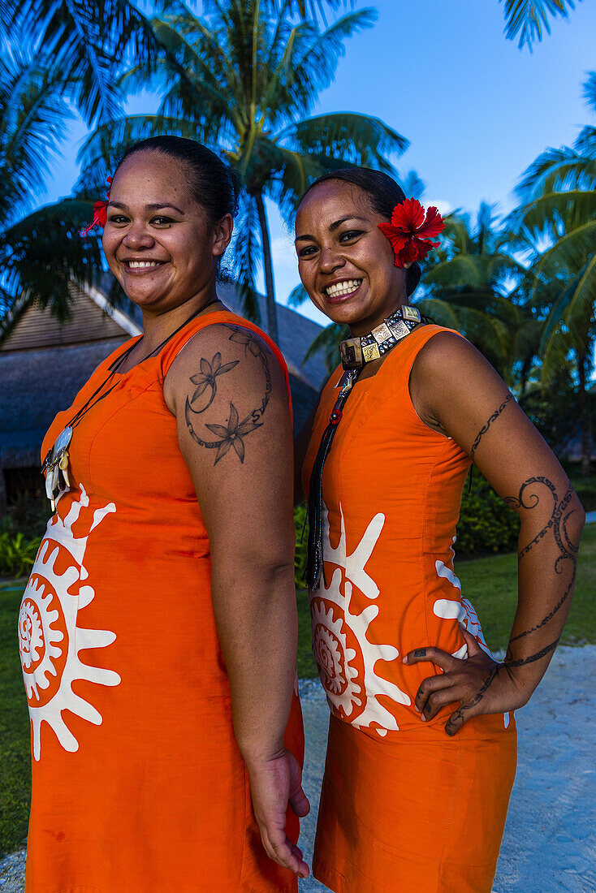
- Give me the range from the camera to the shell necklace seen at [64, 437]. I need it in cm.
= 118
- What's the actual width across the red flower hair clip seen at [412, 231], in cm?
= 9
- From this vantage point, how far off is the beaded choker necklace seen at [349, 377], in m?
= 1.34
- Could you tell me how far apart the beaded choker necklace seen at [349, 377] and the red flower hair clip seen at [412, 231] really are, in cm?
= 21
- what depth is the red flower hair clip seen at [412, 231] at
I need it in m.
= 1.34
